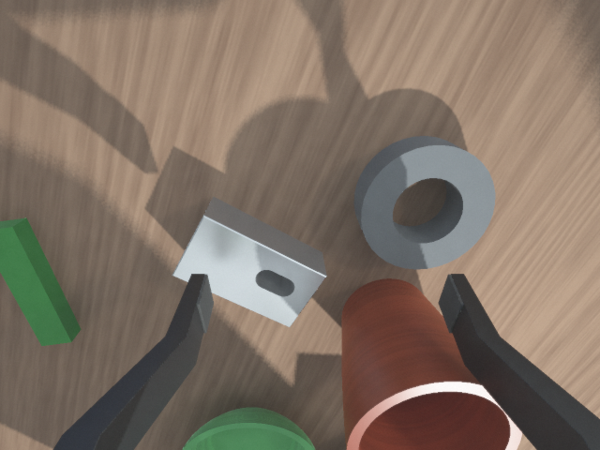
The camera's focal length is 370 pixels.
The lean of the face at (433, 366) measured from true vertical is 4°.
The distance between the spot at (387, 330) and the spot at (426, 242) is 5cm.
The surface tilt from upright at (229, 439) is 90°.
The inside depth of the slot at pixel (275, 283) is 2cm.
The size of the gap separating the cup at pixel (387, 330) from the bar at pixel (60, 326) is 15cm.
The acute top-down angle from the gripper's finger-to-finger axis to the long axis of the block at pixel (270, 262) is 31°.
